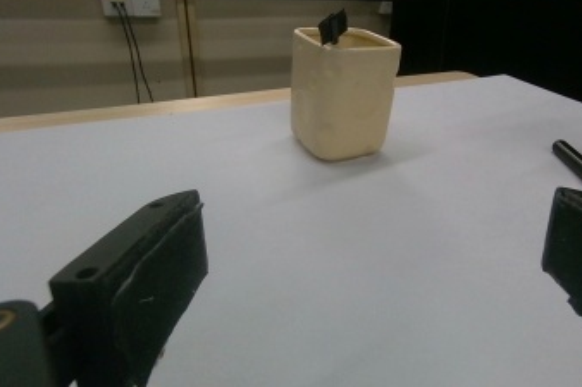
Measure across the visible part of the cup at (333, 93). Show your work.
Physical size ~ 9.6 cm
Opposite edges: (291, 93), (393, 93)
Apparent size = 393 - 291 = 102 px
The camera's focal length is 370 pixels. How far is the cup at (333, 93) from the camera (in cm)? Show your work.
Distance from the camera = focal length * physical size / apparent size = 370 * 9.6 / 102 = 34.8 cm
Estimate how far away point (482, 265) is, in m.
0.258
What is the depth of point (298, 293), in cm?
22.3
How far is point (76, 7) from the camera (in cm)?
114.4
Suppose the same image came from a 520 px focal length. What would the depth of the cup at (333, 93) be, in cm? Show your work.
Distance from the camera = focal length * physical size / apparent size = 520 * 9.6 / 102 = 48.9 cm
